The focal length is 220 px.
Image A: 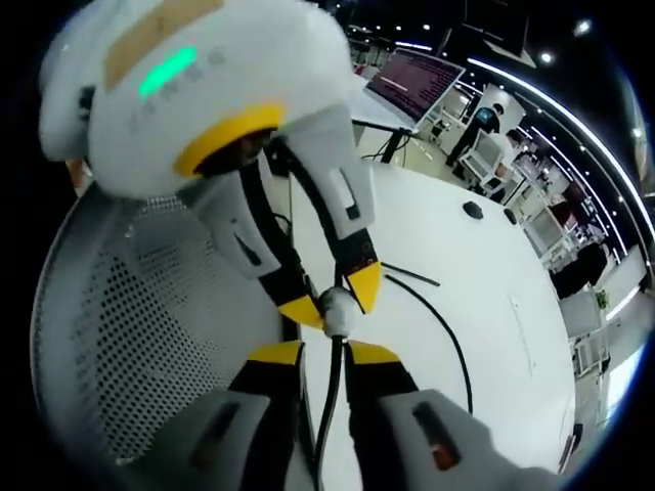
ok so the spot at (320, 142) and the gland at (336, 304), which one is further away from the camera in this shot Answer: The gland at (336, 304).
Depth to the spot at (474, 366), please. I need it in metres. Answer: 0.283 m.
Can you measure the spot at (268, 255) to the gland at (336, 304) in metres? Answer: 0.049 m.
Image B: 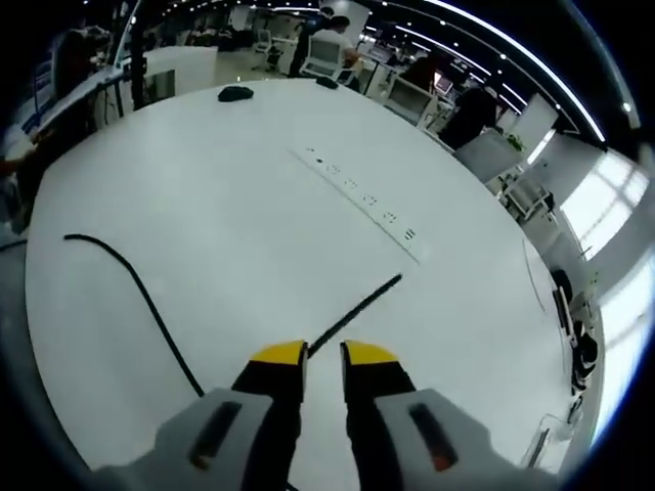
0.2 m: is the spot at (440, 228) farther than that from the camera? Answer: Yes.
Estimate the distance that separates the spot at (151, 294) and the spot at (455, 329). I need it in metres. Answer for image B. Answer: 0.376 m.
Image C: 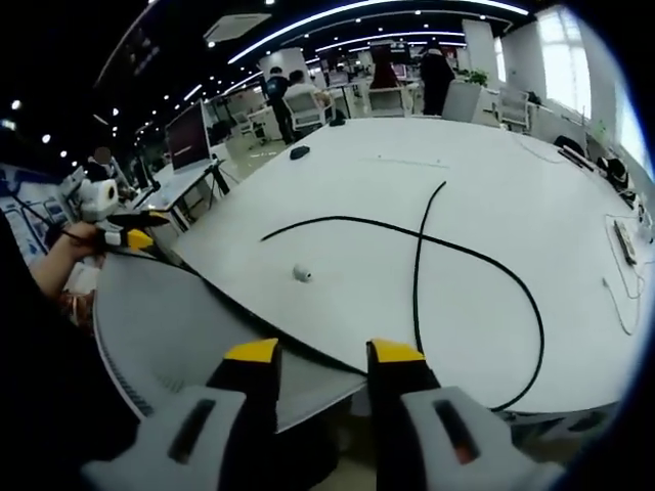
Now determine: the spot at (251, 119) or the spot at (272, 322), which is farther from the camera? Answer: The spot at (251, 119).
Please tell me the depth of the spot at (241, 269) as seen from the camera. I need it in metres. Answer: 0.436 m.
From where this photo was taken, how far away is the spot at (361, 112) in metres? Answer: 3.878 m.
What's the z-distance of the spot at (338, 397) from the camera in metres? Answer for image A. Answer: 0.219 m.
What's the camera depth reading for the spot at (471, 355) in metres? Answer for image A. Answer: 0.296 m.
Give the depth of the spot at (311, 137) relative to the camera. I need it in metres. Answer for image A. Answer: 0.075 m.
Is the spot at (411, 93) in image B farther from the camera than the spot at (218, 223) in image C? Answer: Yes.
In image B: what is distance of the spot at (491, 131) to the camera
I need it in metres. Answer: 0.855 m.
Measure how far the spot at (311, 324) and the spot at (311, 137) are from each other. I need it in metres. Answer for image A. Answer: 0.101 m.
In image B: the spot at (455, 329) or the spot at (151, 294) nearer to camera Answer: The spot at (151, 294).
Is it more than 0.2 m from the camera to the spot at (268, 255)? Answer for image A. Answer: No.
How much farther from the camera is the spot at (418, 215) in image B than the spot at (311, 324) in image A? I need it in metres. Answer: 0.233 m.
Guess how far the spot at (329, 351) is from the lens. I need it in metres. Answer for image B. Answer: 0.194 m.
